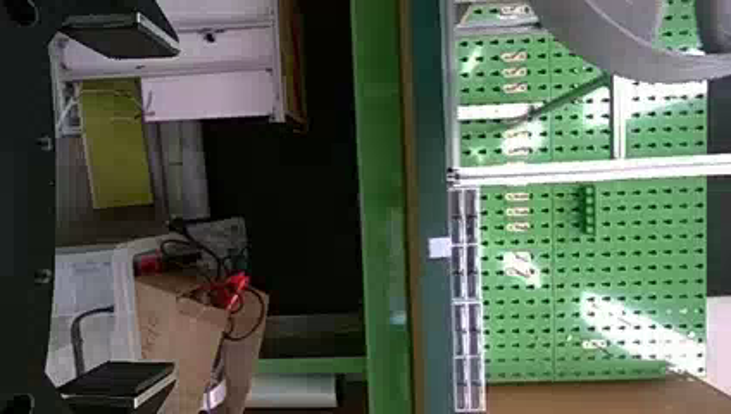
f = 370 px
> Do you think the point at [678, 266] or the cardboard box at [181, 319] is closer to the camera?
The cardboard box at [181, 319] is closer to the camera.
> What is the distance between the camera and the point at [299, 190]?
It's roughly 1.29 metres from the lens.
> How far off is the point at [447, 387] from whoever took this picture?
It's 0.36 metres away.
> How far is the point at [397, 237] from where the picture was taken?
It's roughly 0.48 metres from the lens.
> the depth at the point at [306, 190]?
About 1.30 metres.
